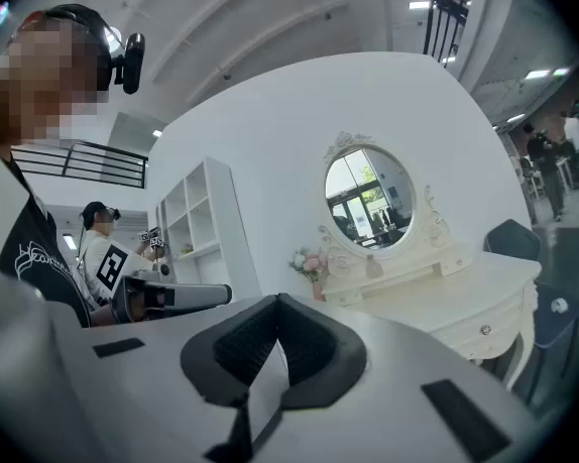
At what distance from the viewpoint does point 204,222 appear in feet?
3.527

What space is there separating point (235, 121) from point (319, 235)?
1.284 meters

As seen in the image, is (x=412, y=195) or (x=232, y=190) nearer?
(x=412, y=195)

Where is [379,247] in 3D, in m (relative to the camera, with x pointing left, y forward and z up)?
(-0.479, 0.757, -0.090)

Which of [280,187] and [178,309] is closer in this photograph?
[178,309]

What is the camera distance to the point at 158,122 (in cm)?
254.7

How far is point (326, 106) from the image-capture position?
0.821 m

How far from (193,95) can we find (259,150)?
407.0 centimetres

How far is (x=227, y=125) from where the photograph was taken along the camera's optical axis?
121.6cm

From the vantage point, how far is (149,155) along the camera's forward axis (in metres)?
2.179

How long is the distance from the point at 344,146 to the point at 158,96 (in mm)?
4701

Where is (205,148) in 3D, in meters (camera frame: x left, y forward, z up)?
(0.887, 1.341, 0.874)

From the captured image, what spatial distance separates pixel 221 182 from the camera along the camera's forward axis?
1.046 metres

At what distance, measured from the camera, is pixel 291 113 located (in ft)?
3.072

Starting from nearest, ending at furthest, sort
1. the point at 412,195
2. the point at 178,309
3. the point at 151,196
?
the point at 178,309 → the point at 412,195 → the point at 151,196

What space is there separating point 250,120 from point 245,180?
55.7 cm

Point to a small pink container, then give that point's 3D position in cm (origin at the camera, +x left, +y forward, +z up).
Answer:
[371, 264], at (-42.3, 74.1, -17.4)

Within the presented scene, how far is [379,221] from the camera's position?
0.760m
